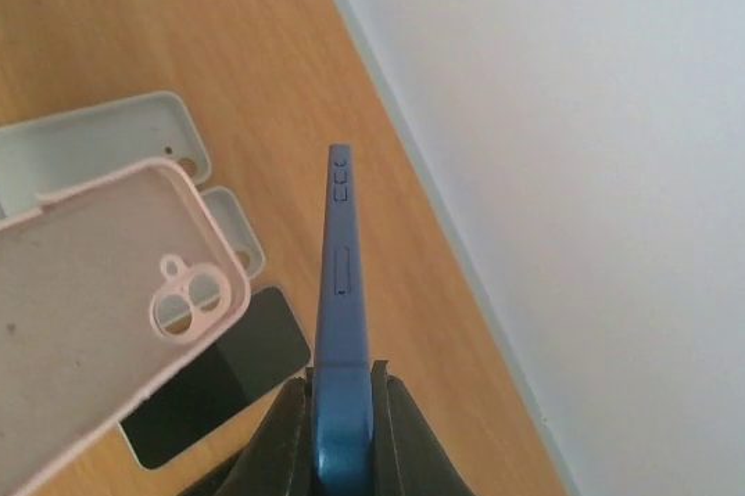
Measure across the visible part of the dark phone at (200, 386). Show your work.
True size: about 14.2 cm
Edge pixels: (128, 439), (294, 319)
Apparent size = sqrt((294 - 128)^2 + (439 - 319)^2) = 205 px
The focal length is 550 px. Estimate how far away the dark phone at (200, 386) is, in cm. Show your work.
Depth = focal length * true size / apparent size = 550 * 14.2 / 205 = 38.1 cm
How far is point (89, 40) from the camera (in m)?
0.395
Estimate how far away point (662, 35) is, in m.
0.382
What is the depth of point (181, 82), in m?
0.430
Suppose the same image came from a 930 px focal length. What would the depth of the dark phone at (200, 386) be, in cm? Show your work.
Depth = focal length * true size / apparent size = 930 * 14.2 / 205 = 64.4 cm
